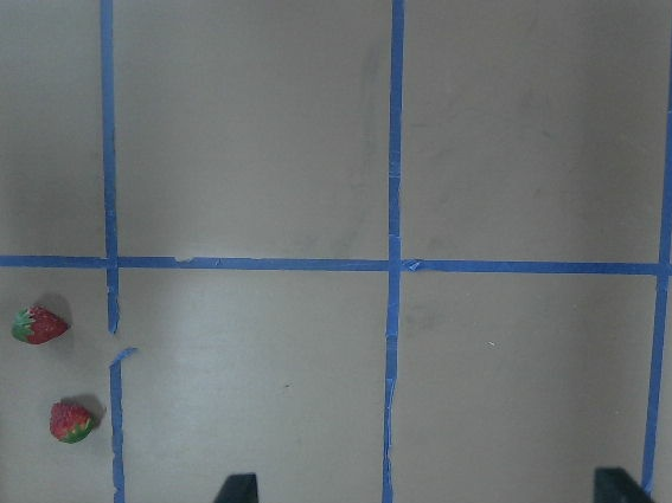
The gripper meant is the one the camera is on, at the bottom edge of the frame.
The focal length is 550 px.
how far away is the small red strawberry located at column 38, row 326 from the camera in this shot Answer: About 45 cm
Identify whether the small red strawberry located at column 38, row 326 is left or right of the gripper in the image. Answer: Left
